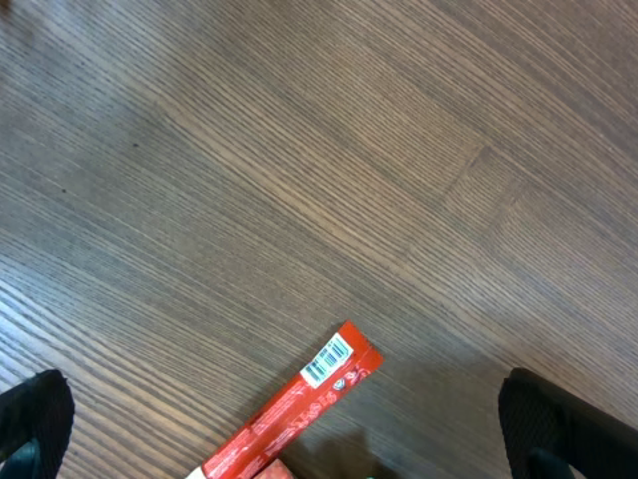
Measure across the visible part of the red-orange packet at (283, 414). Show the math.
True size ~ 2.7 cm
Edges: (270, 400), (300, 432)
Size in pixels = sqrt((300 - 270)**2 + (432 - 400)**2) = 44 px
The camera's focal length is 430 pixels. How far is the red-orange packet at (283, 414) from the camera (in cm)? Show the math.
Distance from the camera = focal length * true size / size in pixels = 430 * 2.7 / 44 = 26.4 cm
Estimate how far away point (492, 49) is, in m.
0.248
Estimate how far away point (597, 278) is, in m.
0.275
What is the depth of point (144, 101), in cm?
23.1
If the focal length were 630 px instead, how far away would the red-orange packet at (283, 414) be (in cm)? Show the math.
Distance from the camera = focal length * true size / size in pixels = 630 * 2.7 / 44 = 38.7 cm
